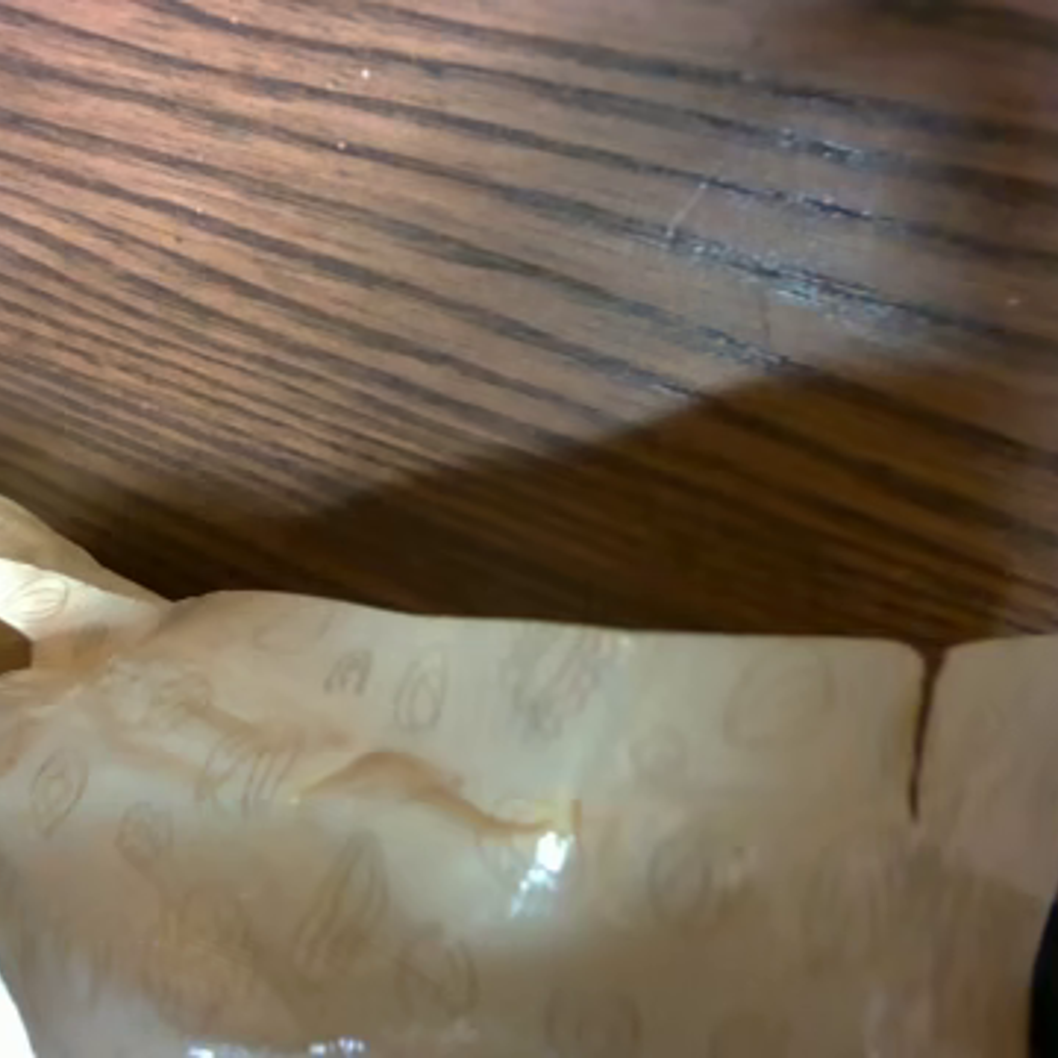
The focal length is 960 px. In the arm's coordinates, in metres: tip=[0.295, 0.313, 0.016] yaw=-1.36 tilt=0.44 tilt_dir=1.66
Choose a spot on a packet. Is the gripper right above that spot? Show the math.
Packet: at (327, 827)
Spot straight below the gripper: (430, 873)
Error right in the image ~ -0.007 m
Error up in the image ~ 0.009 m
Image right, in the arm's axes = (cos(yaw), sin(yaw)) = (cos(-1.36), sin(-1.36)) = (0.209, -0.978)
Image up, in the arm's axes = (-sin(yaw), cos(yaw)) = (0.978, 0.209)
Move = error right * image right + error up * image up = -0.007 * (0.209, -0.978) + 0.009 * (0.978, 0.209) = (0.007, 0.009) m
Target = tip + move = (0.295, 0.313) + (0.007, 0.009) = (0.302, 0.322) m
Distance to move = sqrt(0.007**2 + 0.009**2) = 0.011 m
Lined up (within 0.02 m)? 0.011 < 0.02, so yes
